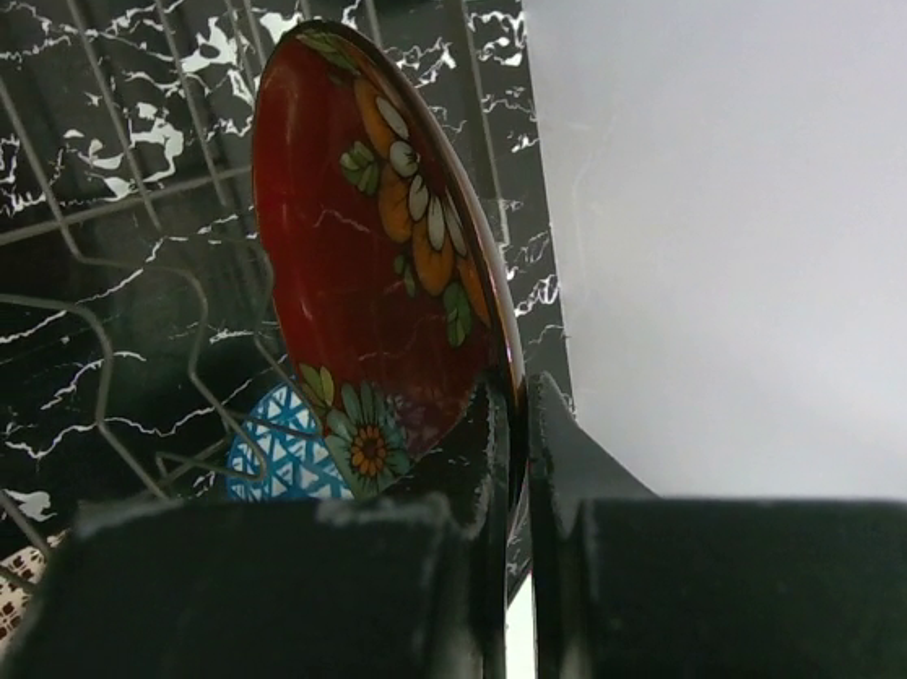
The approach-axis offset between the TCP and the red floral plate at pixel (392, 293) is 3.8 centimeters.
